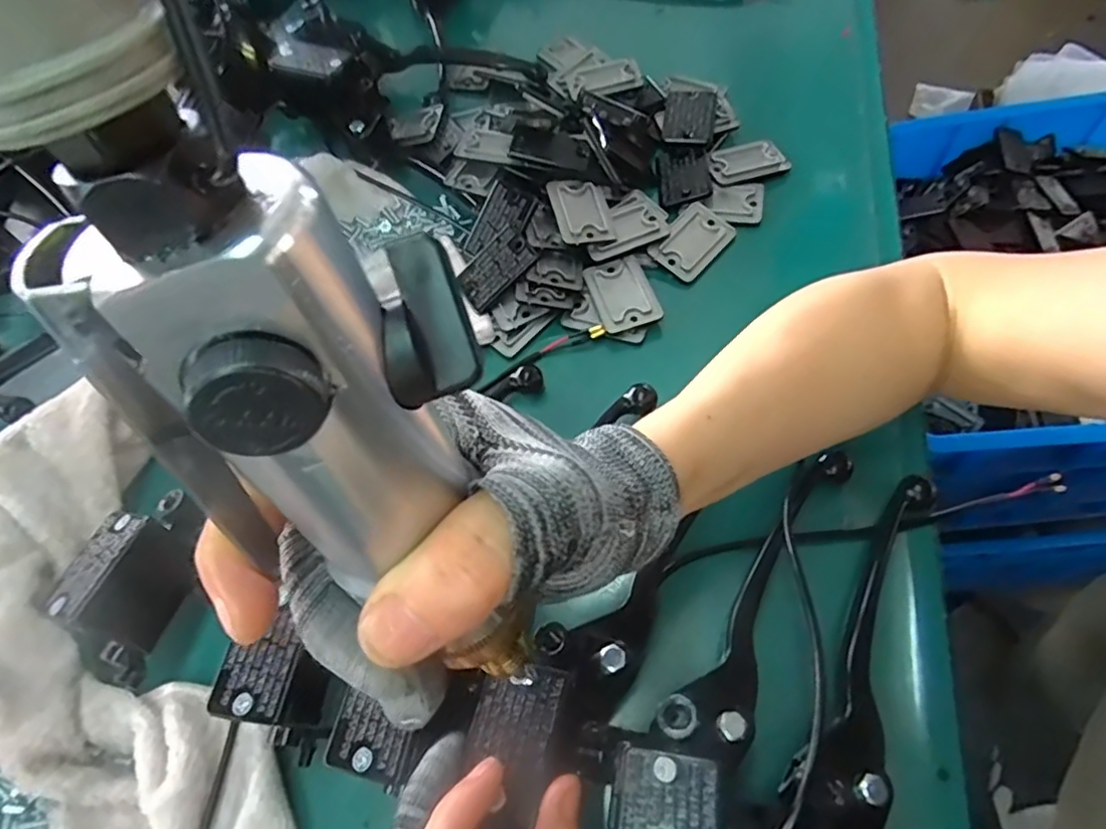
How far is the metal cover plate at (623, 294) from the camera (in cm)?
38.8
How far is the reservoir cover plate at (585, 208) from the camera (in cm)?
40.2
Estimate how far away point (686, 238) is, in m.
0.401
